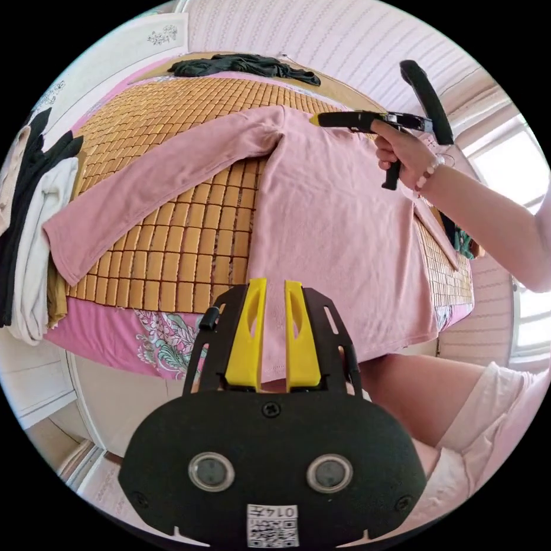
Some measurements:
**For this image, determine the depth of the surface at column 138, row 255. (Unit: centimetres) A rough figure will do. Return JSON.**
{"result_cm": 25}

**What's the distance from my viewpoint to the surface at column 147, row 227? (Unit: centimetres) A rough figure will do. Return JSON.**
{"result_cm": 26}

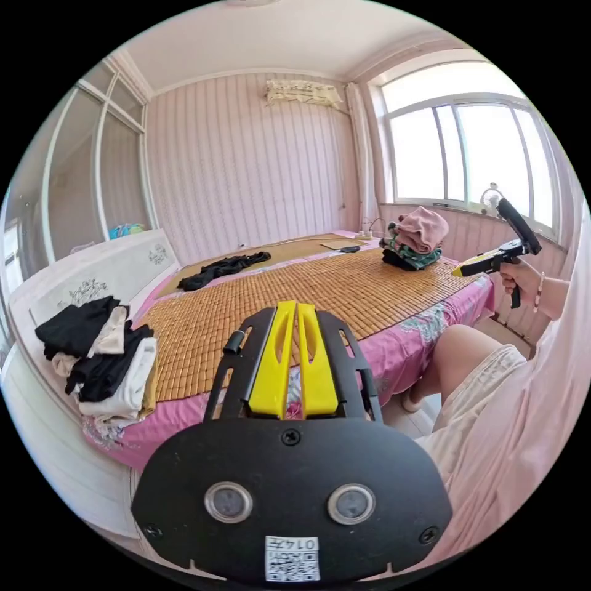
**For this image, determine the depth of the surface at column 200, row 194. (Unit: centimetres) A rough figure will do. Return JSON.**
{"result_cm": 195}

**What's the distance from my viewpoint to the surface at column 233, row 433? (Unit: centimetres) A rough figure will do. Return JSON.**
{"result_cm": 5}

